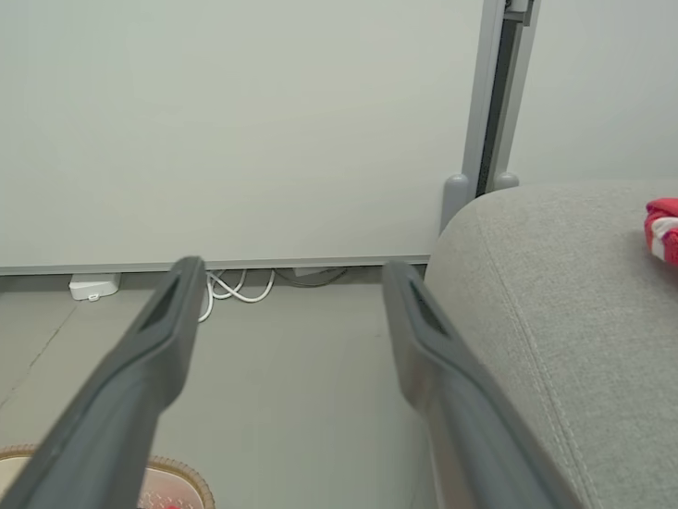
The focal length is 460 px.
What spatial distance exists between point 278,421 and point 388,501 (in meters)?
0.19

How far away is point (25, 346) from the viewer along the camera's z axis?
2.577 feet

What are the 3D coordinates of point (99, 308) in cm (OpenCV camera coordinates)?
(-48.6, 11.0, 87.3)

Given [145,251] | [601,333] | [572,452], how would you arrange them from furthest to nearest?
1. [145,251]
2. [601,333]
3. [572,452]

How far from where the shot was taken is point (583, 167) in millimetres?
780

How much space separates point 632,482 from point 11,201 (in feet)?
3.14

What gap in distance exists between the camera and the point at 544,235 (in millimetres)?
410

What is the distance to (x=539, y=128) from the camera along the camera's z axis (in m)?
0.74

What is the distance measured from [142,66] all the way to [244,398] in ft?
1.76

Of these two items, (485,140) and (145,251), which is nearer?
(485,140)

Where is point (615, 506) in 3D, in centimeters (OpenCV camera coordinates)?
(13.4, 12.3, 22.8)

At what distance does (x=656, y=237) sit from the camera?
1.093 feet

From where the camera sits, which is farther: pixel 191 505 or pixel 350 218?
pixel 350 218

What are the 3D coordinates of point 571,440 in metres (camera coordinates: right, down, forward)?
(0.129, 0.104, 0.263)

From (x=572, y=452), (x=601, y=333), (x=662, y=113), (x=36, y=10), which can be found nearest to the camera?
(x=572, y=452)

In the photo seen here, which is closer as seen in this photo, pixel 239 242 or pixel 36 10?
pixel 36 10

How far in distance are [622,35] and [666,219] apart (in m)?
0.48

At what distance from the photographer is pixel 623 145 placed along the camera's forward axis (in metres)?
0.76

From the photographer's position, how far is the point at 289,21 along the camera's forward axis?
0.64m

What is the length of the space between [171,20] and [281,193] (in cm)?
31.6

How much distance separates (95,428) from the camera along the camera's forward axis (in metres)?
0.06

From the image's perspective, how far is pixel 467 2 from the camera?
0.63m

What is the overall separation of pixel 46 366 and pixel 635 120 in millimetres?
1058
